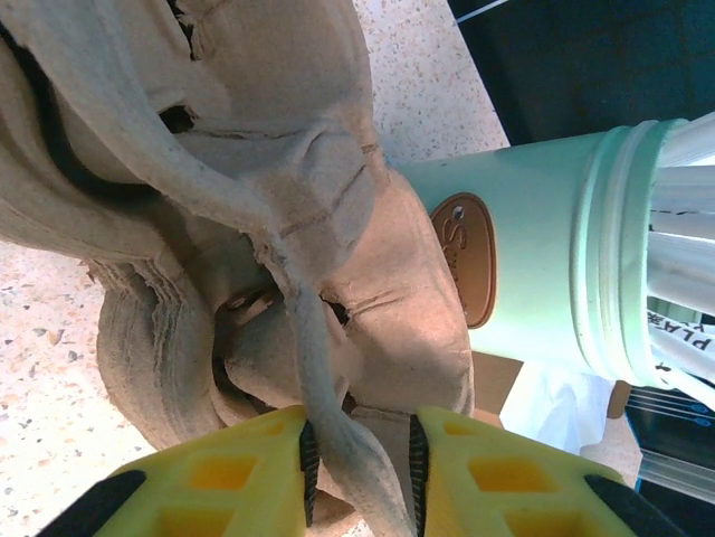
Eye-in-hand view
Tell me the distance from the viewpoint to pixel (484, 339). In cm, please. 19.6
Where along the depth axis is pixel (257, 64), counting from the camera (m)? 0.116
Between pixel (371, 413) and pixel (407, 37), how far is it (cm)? 24.2
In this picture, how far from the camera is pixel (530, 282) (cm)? 16.3
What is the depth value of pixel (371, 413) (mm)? 161
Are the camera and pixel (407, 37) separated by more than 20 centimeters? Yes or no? yes
